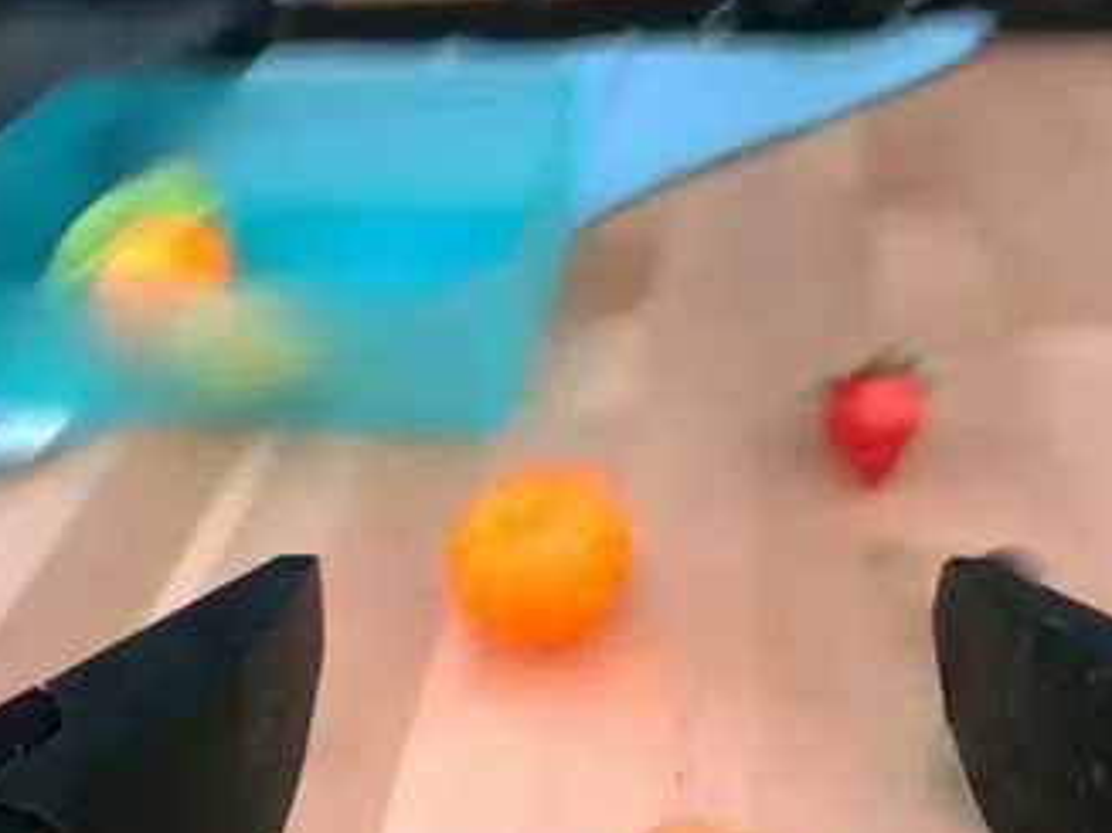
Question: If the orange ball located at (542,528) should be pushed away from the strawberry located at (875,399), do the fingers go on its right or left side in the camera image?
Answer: right

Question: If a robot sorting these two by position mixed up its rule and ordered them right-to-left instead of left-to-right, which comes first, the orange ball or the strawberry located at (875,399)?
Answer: the strawberry

